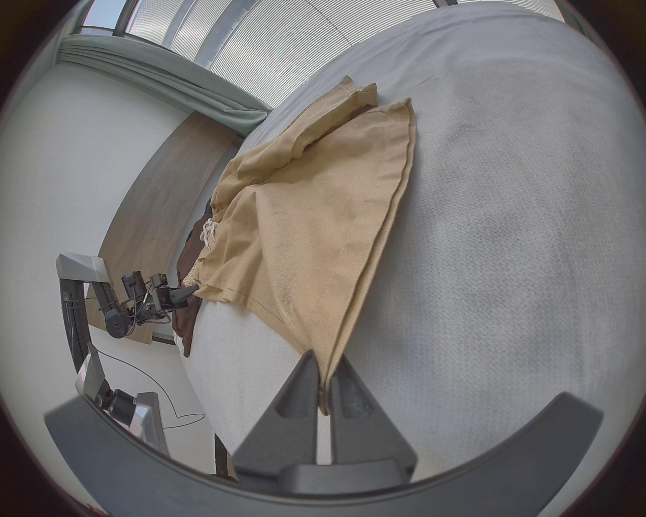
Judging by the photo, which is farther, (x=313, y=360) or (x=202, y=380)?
(x=202, y=380)

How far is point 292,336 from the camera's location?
0.416 feet

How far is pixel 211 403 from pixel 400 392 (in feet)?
0.986

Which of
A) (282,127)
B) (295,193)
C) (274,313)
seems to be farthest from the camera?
(282,127)

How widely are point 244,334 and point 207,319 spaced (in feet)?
0.591

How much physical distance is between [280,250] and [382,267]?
3.50 inches

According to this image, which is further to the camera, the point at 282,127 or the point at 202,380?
the point at 282,127

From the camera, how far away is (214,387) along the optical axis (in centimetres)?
19.9

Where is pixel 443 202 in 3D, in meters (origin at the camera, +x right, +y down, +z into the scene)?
(0.071, -0.033, 0.086)

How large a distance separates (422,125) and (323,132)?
4.27 inches

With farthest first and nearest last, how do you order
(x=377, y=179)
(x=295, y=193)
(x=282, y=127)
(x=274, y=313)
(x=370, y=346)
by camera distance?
(x=282, y=127) → (x=295, y=193) → (x=274, y=313) → (x=377, y=179) → (x=370, y=346)

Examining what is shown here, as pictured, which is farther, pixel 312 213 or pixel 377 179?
pixel 312 213

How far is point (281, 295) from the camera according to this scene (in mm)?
135

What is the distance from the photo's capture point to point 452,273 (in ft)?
0.240

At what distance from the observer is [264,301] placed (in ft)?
0.556

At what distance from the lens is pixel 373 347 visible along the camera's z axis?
8.7 centimetres

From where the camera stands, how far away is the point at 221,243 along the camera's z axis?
28.0 cm

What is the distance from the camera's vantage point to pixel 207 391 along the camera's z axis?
8.52 inches

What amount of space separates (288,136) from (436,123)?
0.159 m

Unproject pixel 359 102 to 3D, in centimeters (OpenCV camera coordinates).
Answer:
(4.1, -17.1, 14.9)

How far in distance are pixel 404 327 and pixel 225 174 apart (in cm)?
38.6

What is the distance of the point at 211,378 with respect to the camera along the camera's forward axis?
0.213m

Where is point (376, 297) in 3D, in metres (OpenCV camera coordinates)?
(0.031, 0.022, 0.096)
